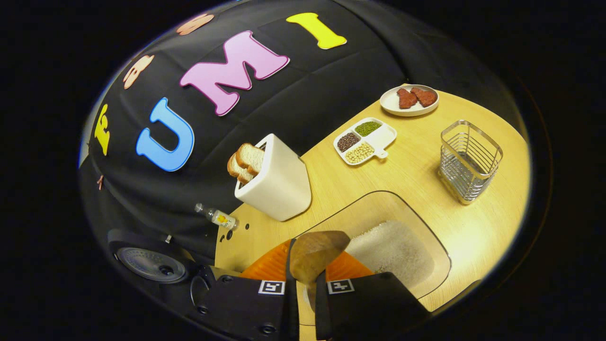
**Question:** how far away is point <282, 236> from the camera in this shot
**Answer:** 0.398 meters

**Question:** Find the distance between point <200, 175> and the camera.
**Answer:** 0.570 meters

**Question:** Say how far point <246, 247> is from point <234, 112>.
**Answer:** 0.573 meters

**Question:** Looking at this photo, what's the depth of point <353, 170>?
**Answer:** 0.395 meters

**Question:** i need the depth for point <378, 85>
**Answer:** 0.579 meters

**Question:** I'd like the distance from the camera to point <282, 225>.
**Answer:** 0.425 meters

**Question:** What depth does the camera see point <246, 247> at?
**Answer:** 0.457 meters

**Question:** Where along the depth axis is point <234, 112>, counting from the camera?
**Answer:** 0.490 meters

